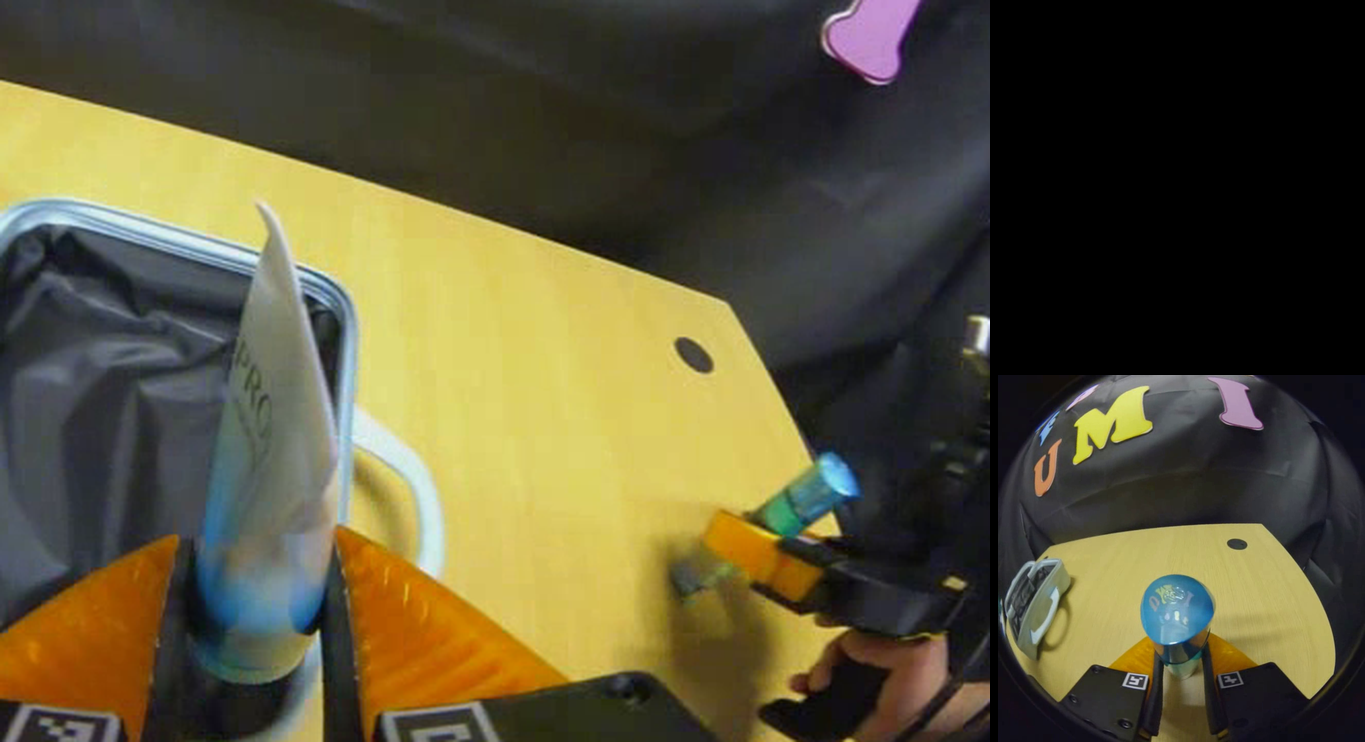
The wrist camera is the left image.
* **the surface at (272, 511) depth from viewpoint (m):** 0.09
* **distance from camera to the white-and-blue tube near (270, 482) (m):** 0.09
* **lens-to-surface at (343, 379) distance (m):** 0.32
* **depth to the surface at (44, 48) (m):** 0.42
